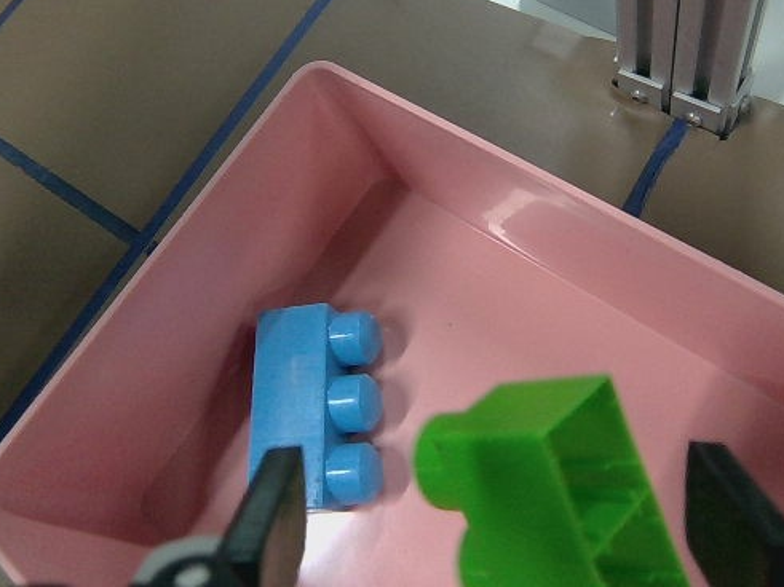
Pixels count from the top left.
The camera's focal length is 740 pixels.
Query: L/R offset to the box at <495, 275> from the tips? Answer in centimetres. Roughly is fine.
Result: right 2 centimetres
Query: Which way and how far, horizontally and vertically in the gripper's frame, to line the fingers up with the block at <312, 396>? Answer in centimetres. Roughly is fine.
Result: left 7 centimetres / down 5 centimetres
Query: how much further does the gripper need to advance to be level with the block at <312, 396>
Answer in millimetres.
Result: 184 millimetres
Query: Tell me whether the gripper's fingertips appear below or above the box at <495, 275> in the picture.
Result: below
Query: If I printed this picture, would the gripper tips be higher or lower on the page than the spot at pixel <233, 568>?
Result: higher
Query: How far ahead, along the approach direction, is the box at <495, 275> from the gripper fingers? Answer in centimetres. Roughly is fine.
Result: 23 centimetres
